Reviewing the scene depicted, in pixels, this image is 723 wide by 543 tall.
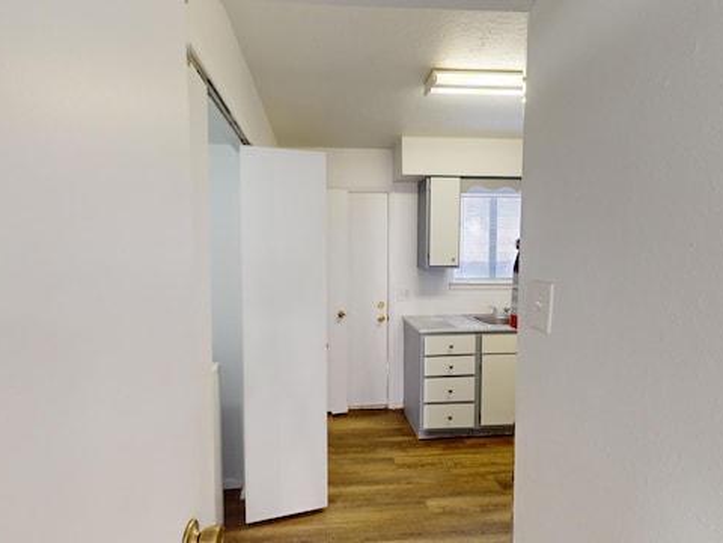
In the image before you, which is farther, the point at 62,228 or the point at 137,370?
the point at 137,370

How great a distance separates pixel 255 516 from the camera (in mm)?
1830

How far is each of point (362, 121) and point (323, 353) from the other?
164 centimetres

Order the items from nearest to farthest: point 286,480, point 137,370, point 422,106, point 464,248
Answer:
1. point 137,370
2. point 286,480
3. point 422,106
4. point 464,248

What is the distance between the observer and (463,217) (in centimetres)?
325

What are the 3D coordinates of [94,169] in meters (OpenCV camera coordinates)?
(-0.29, -0.11, 0.38)

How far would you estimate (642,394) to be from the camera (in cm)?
62

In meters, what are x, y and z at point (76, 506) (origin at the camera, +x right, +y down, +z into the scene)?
(-0.28, 0.23, 0.35)

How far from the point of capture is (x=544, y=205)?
897 mm

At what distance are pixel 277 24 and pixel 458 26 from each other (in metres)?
0.74

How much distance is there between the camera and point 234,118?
1542mm

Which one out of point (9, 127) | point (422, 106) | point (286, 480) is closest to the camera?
point (9, 127)

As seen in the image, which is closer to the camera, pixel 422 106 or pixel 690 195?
pixel 690 195

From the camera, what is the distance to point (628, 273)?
0.65 meters

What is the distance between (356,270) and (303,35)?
6.68 ft

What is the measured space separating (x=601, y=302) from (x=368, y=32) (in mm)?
1397

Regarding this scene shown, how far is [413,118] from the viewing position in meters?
2.52

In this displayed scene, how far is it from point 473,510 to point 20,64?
2.47 metres

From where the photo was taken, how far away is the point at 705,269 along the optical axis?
0.52 meters

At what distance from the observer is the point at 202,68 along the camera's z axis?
1081 mm

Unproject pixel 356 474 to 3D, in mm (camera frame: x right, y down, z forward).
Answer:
(-39, 1314, 2341)

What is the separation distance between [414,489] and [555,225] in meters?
1.96

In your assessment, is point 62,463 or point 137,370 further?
point 137,370
